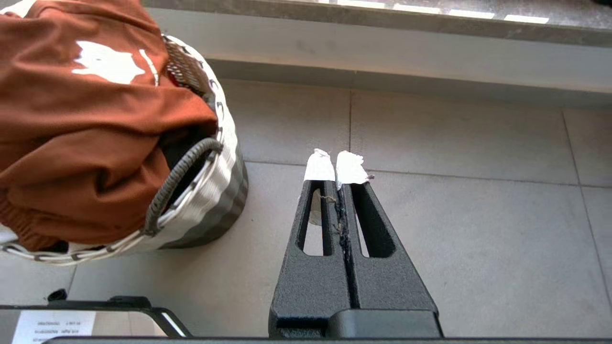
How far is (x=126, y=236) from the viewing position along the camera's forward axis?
0.369m

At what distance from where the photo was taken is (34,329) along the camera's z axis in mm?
415

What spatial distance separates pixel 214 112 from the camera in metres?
0.439

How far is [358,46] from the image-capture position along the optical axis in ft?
2.350

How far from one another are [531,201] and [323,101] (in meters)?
0.588

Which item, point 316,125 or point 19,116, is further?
point 316,125

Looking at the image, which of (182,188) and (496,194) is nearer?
(182,188)

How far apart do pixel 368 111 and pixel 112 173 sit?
0.649 metres

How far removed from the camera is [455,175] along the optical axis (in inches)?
31.23

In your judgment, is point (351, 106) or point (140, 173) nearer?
point (140, 173)

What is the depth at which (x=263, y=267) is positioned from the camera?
698 millimetres

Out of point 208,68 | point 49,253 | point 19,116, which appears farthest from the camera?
point 208,68

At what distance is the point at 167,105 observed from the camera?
0.370 metres

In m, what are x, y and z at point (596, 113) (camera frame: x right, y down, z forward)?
(0.801, -0.166, 0.871)

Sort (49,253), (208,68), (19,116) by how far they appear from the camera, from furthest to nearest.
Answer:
(208,68), (49,253), (19,116)

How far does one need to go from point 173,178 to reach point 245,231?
16.48 inches

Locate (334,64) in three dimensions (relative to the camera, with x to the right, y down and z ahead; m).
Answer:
(0.061, -0.269, 0.775)

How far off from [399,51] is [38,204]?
0.705m

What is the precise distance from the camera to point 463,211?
2.513 feet

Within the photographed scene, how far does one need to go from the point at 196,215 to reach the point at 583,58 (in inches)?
34.49

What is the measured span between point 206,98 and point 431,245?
1.935 feet

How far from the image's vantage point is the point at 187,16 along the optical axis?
2.119 feet

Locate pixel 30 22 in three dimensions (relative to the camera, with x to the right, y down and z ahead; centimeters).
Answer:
(-29.1, -15.7, 32.2)
